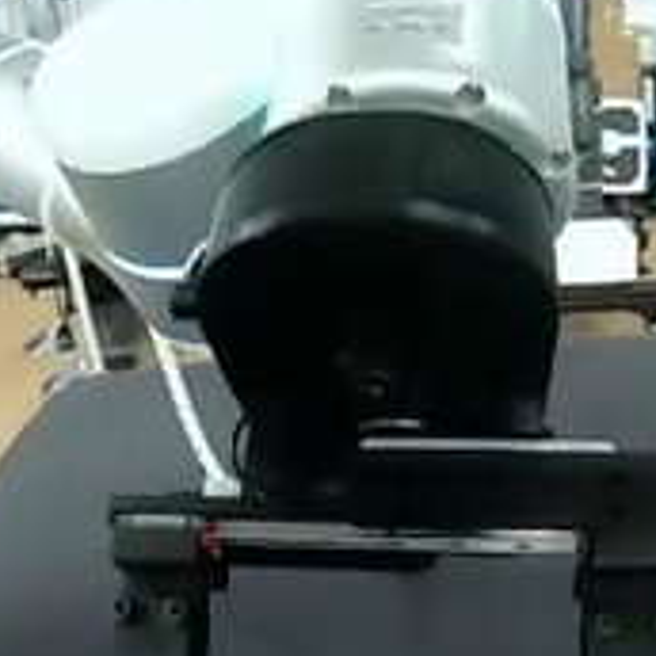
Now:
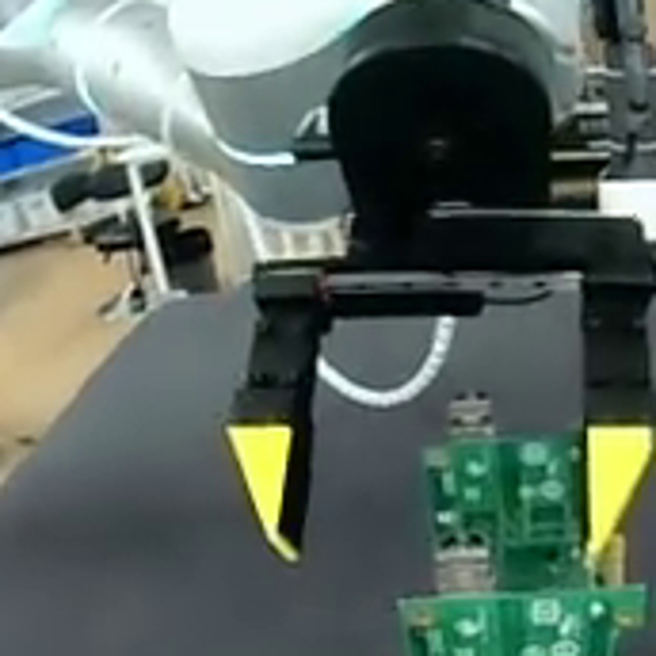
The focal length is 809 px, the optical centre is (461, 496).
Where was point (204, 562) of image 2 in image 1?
out of view
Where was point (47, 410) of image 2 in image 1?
out of view
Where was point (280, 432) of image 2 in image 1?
out of view
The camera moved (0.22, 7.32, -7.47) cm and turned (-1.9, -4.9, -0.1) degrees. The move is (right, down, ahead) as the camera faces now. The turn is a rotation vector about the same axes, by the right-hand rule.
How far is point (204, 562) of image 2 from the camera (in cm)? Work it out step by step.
Same point in image 1: out of view, so can't triangulate
Depth by eye ≈ 47.3 cm
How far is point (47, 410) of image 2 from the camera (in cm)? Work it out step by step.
Same point in image 1: out of view, so can't triangulate
Depth by eye ≈ 242.6 cm
